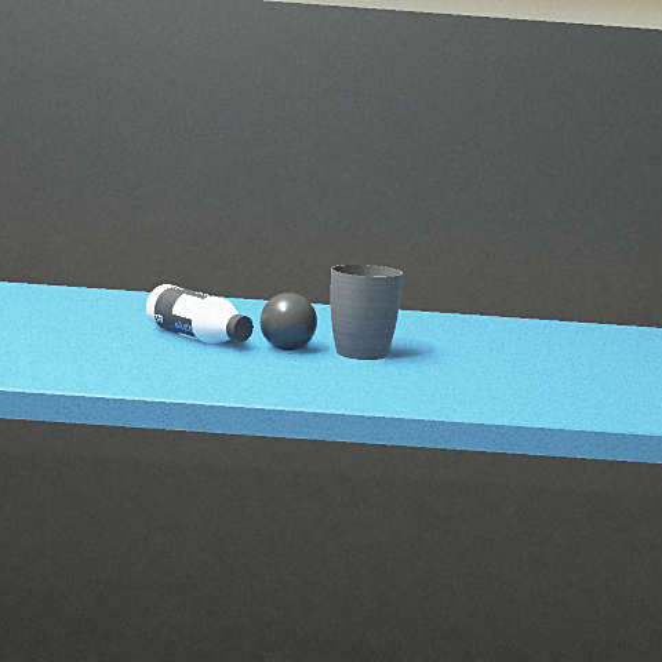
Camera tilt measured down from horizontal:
13 degrees
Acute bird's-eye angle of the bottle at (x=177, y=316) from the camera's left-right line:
43 degrees
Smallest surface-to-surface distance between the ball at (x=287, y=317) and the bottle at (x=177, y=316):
0.8 cm
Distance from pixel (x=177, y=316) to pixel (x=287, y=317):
13.9 cm
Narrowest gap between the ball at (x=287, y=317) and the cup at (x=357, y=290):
1.6 cm
